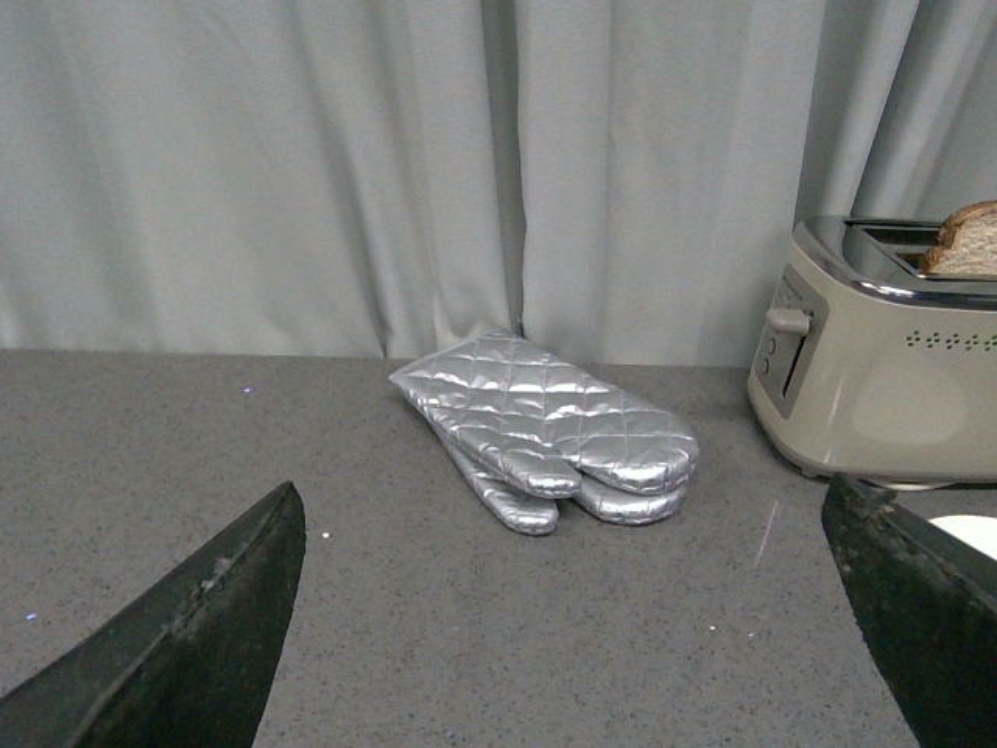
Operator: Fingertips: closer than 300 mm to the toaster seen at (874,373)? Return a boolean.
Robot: False
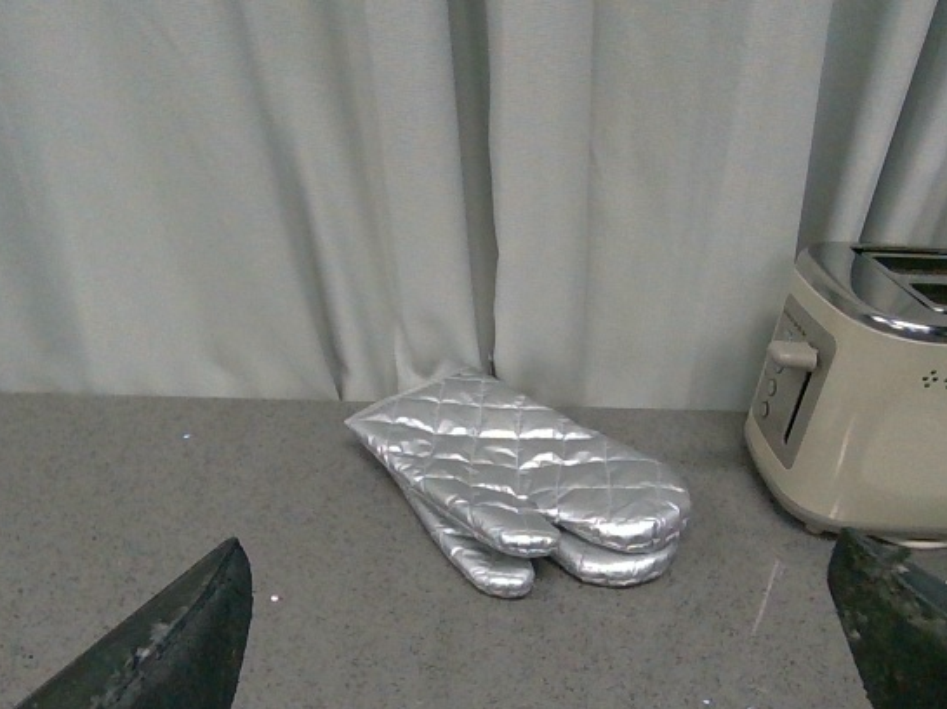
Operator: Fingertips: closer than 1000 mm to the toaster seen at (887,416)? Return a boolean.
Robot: True
